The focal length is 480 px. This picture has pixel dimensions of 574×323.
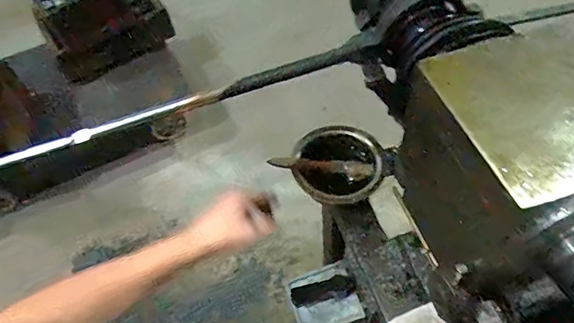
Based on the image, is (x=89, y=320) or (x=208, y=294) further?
(x=208, y=294)

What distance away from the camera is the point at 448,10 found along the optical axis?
1.968ft

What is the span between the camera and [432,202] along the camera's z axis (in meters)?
0.641

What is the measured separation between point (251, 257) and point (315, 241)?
0.196 meters

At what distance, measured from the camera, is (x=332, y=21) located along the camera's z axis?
0.657 m

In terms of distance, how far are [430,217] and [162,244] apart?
355mm

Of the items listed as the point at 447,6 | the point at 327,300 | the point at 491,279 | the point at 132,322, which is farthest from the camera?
the point at 132,322

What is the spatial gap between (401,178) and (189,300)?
932 mm

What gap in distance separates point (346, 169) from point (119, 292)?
1.171 feet

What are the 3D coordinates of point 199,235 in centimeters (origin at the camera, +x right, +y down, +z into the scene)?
(-9.8, 8.4, 53.8)

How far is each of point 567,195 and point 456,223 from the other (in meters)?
0.291

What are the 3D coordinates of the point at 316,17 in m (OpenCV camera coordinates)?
(0.039, -0.191, 0.637)

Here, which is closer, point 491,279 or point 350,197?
point 491,279

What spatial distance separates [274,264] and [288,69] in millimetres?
943

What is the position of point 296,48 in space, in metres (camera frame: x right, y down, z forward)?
(0.013, -0.154, 0.657)

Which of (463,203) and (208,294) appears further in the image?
(208,294)

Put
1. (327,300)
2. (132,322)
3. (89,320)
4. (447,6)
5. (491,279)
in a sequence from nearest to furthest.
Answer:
(89,320)
(491,279)
(447,6)
(327,300)
(132,322)

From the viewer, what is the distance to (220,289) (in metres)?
1.396

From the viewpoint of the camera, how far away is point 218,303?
54.43 inches

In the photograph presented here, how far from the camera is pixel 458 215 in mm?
633

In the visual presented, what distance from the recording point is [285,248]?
1425 millimetres

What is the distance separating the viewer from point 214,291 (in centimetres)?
139.6

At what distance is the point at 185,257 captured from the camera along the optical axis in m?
0.523
